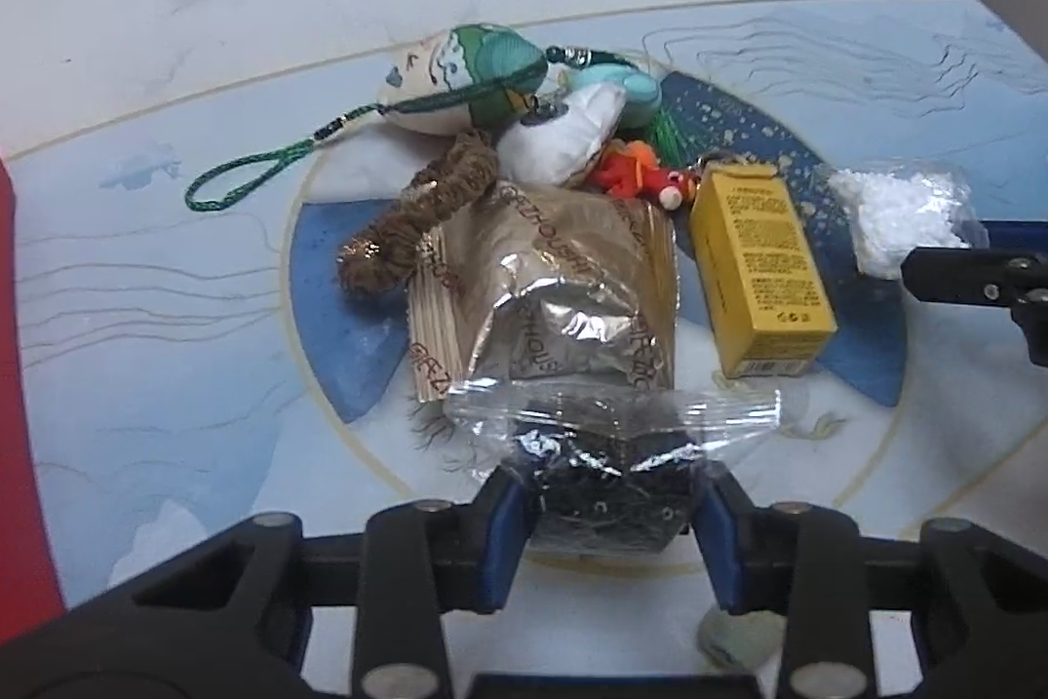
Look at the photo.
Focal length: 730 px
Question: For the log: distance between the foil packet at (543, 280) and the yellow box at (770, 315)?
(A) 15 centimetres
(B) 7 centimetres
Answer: (B) 7 centimetres

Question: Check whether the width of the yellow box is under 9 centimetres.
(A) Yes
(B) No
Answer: (A) Yes

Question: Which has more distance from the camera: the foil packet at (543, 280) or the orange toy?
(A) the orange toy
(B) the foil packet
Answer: (A) the orange toy

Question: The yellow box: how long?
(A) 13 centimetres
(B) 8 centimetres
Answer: (B) 8 centimetres

